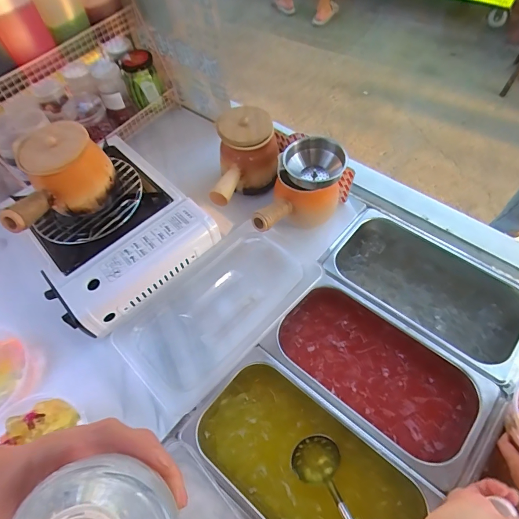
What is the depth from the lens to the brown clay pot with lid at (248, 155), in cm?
69.3
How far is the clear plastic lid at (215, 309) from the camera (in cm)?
59.2
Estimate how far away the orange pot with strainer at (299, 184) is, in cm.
63.4
